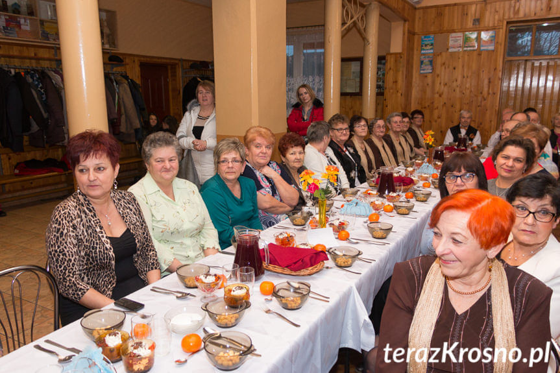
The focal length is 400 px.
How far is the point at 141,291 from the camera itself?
5.11 ft

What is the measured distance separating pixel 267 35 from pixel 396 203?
7.46 ft

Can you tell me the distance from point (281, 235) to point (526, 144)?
178 cm

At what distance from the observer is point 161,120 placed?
26.5 ft

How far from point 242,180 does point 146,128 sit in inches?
202

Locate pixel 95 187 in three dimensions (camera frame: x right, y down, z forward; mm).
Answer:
(-822, 6, 1773)

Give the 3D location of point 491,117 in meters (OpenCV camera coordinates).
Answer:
(4.13, -1.36, 7.77)

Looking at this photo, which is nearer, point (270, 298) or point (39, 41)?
point (270, 298)

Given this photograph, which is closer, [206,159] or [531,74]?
[206,159]

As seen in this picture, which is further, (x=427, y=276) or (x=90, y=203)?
(x=90, y=203)

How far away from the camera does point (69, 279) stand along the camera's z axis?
167 centimetres

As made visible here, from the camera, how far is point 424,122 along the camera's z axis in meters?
8.35

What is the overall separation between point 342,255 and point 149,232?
39.3 inches

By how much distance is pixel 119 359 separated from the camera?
3.67 ft

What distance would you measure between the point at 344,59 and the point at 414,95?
1656 millimetres

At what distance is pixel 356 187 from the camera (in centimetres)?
373

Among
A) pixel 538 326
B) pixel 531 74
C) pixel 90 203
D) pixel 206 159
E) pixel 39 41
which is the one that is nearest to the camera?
pixel 538 326

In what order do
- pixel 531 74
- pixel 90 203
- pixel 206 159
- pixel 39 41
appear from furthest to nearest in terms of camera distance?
pixel 531 74
pixel 39 41
pixel 206 159
pixel 90 203

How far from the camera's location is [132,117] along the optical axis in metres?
6.54

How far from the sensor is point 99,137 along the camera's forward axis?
72.1 inches

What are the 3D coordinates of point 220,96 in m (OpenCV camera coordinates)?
(-0.62, -0.92, 4.10)

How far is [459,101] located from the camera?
800cm

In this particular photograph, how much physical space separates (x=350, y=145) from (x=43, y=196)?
4930mm
